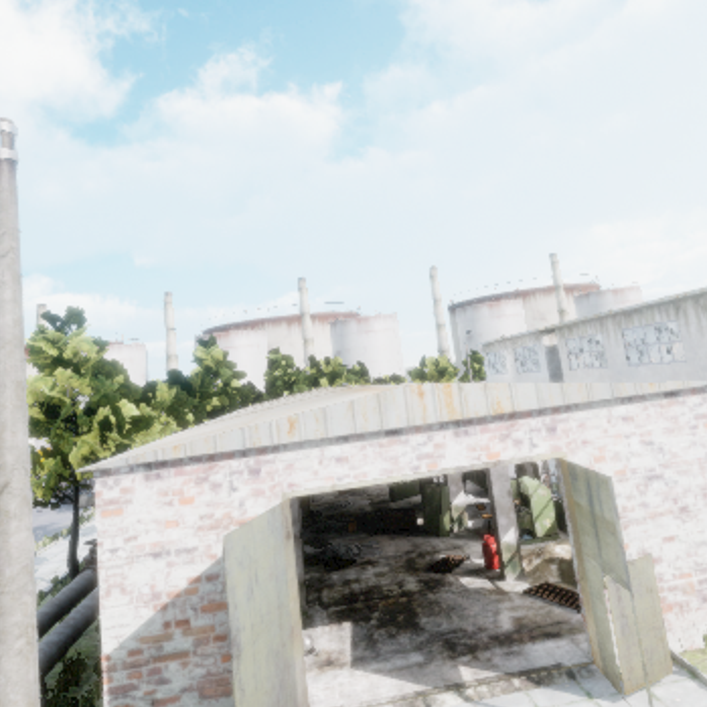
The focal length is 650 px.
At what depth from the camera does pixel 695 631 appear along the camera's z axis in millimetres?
13570

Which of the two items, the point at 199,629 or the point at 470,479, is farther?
the point at 470,479

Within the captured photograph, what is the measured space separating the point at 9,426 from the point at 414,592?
48.8 feet

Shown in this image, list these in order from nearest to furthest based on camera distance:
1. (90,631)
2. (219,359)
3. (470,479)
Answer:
1. (90,631)
2. (470,479)
3. (219,359)

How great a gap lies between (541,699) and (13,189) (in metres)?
12.0

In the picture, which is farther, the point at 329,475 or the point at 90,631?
the point at 90,631

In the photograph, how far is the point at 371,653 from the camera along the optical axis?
15415mm

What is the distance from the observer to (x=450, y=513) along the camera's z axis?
25.1 m

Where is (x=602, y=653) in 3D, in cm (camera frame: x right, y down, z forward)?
(462, 541, 1270)

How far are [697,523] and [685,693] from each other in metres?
3.19

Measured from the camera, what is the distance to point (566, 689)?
12.8m

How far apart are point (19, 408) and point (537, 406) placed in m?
9.80

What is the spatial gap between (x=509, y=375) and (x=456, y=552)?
121 ft

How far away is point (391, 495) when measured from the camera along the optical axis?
3256 cm

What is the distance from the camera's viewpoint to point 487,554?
20.0 meters

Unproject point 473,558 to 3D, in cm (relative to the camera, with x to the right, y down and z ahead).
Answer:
(382, 628, 2144)

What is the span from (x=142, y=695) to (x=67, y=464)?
15077mm

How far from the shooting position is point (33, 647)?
20.5 ft

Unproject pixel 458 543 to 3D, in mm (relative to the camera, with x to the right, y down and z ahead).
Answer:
(3679, 6364, 23324)

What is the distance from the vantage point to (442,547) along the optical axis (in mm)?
23105

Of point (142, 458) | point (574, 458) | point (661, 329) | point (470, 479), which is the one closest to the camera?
point (142, 458)

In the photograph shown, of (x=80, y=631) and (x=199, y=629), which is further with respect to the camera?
(x=80, y=631)

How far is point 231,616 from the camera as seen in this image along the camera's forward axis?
34.0 feet
